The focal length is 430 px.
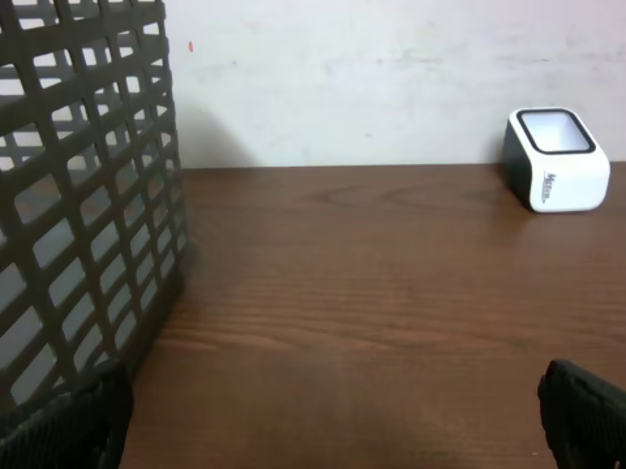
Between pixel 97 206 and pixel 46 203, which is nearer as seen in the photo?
pixel 46 203

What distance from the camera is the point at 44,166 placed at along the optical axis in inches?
7.47

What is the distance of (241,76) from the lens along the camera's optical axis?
1.845 feet

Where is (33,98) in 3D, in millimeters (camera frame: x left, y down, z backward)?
(116, -57, -180)

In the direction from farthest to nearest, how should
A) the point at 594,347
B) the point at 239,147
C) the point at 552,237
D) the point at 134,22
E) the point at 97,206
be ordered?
the point at 239,147
the point at 552,237
the point at 594,347
the point at 134,22
the point at 97,206

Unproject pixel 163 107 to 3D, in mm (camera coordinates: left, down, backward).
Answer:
(109, -94, -316)

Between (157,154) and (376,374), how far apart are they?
0.223 meters

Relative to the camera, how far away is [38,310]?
0.193 m

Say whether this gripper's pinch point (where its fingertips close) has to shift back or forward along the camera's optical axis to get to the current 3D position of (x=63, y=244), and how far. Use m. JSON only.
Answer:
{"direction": "forward", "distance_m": 0.118}

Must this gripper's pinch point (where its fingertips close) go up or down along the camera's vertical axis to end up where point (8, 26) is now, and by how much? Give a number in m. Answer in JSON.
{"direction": "up", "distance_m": 0.113}

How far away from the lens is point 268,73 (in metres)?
0.558

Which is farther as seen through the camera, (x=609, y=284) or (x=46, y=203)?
(x=609, y=284)

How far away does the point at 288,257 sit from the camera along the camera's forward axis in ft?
1.412

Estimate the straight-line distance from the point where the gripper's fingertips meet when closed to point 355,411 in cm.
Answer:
20.1

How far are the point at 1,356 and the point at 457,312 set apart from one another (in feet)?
0.988

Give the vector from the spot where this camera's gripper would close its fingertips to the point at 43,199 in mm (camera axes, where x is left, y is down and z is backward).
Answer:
(138, -51, -122)

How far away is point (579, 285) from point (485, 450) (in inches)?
7.76

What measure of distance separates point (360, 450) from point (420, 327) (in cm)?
11.4

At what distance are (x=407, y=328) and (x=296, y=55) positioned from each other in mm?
382

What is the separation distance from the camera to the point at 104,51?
0.241 meters

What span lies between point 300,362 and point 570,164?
0.358m

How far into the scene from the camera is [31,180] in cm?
18.2

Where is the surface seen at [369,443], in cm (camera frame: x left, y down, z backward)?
(-3.5, 12.8, -25.7)

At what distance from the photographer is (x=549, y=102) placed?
547 mm

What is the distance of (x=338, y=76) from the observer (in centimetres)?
55.2

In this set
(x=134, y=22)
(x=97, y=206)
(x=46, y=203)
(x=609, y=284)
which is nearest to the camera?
(x=46, y=203)

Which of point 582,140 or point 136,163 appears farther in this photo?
point 582,140
